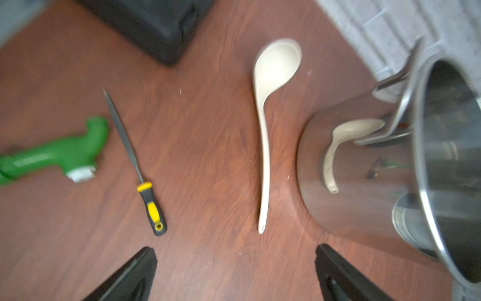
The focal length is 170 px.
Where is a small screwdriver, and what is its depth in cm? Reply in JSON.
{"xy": [144, 188], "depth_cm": 18.7}
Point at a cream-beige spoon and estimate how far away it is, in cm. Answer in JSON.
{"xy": [278, 62], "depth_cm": 27.2}
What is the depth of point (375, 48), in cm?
42.8
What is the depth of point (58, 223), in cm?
16.5
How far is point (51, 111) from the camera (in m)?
0.167
